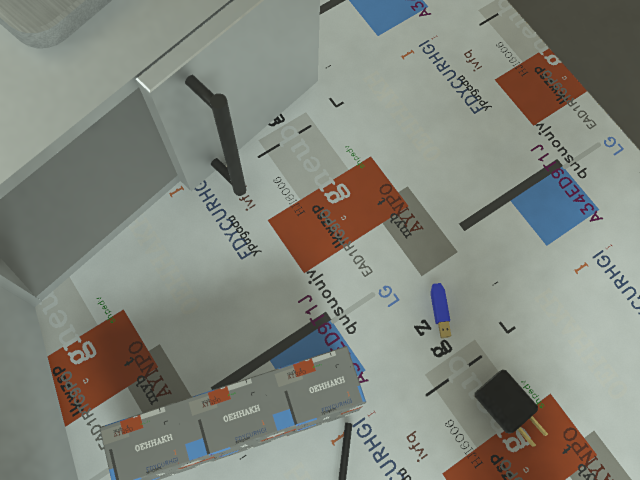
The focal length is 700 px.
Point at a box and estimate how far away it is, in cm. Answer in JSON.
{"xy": [233, 418], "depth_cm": 45.6}
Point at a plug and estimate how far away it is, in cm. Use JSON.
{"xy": [440, 309], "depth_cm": 56.0}
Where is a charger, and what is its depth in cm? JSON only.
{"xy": [508, 404], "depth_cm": 52.9}
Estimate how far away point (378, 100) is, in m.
0.63
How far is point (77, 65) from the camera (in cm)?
44.4
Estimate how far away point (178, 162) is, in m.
0.54
